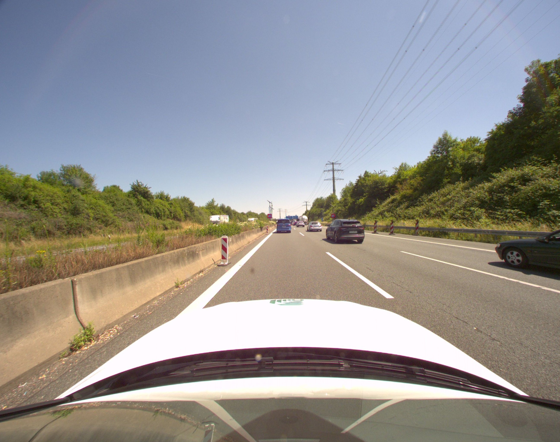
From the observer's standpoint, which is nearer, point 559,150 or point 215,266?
point 215,266

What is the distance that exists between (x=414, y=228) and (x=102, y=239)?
34184 millimetres

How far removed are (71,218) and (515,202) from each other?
43.6 m

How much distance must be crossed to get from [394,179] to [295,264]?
136 ft

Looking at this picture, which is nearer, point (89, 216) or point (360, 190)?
point (89, 216)

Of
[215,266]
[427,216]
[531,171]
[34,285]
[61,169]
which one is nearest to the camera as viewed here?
[34,285]

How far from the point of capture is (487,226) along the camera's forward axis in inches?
607

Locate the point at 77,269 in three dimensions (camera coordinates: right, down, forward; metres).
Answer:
(-3.03, 0.72, 3.07)

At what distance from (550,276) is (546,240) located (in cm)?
98

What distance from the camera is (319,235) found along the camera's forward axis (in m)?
20.4

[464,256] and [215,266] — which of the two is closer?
[215,266]

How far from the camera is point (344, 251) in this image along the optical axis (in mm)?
10111

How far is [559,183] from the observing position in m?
12.9

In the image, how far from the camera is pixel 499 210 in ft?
52.3

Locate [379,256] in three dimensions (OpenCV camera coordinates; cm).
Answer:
(387, 148, 851)

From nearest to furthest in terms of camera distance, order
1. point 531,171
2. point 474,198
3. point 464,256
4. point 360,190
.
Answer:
point 464,256
point 531,171
point 474,198
point 360,190

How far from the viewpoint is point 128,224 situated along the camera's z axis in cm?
3374

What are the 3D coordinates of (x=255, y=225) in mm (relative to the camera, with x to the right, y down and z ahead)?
(-2867, 538, 21042)

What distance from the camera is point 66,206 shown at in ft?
85.2

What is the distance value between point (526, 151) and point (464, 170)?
241 inches

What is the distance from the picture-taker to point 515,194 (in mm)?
15426

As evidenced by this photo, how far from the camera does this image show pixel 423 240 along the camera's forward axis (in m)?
14.7

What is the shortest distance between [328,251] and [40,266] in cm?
936
